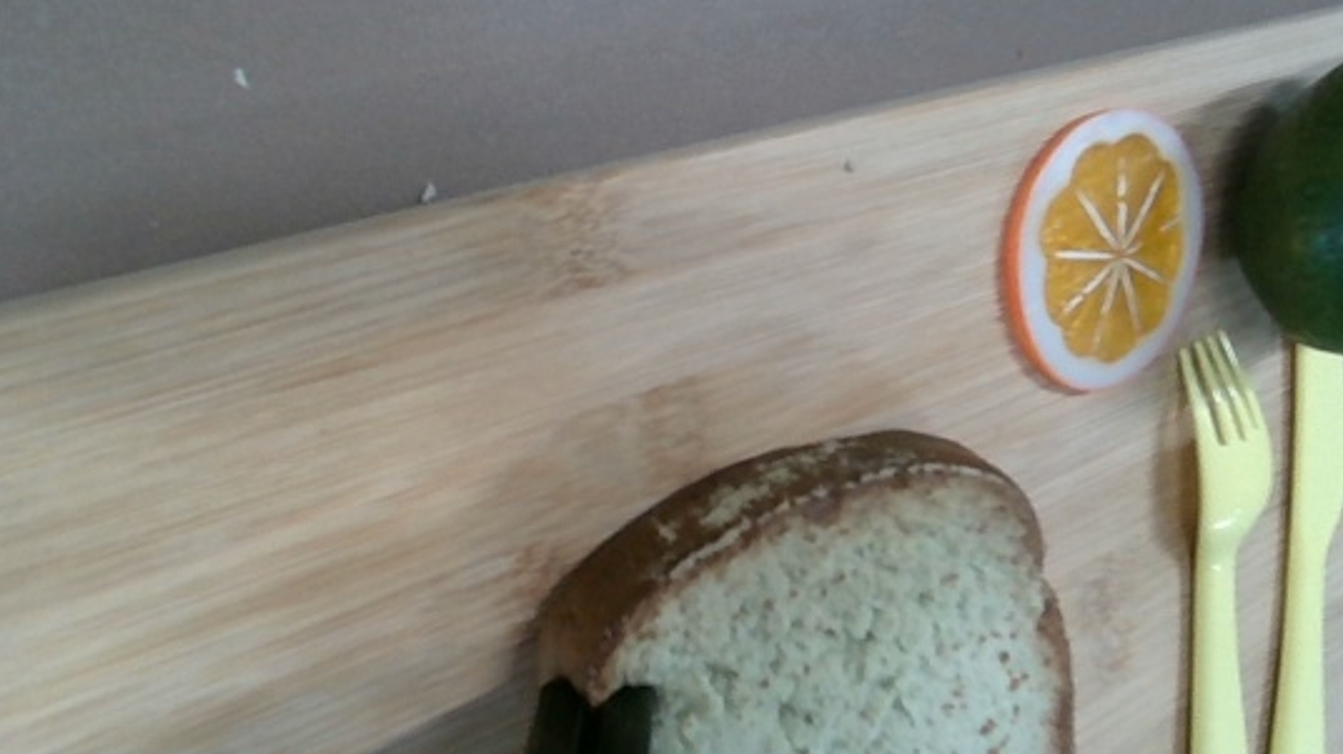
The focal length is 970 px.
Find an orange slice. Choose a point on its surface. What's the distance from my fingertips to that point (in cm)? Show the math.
Where the fingertips would meet: pixel (601, 745), depth: about 16.4 cm
Orange slice: pixel (1106, 214), depth: about 19.7 cm
Ahead = object depth - fingertip depth = 19.7 - 16.4 = 3.3 cm
Right of the fingertips: about 10.1 cm
Down from the fingertips: about -9.6 cm
Distance = sqrt(ahead^2 + right^2 + down^2) = sqrt(3.3^2 + 10.1^2 + (-9.6)^2) = 14.3 cm
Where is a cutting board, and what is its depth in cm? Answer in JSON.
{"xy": [216, 527], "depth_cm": 13.4}
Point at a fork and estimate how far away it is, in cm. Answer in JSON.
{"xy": [1228, 427], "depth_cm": 22.0}
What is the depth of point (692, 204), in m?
0.16
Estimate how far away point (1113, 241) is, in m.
0.20
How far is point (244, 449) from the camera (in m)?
0.13
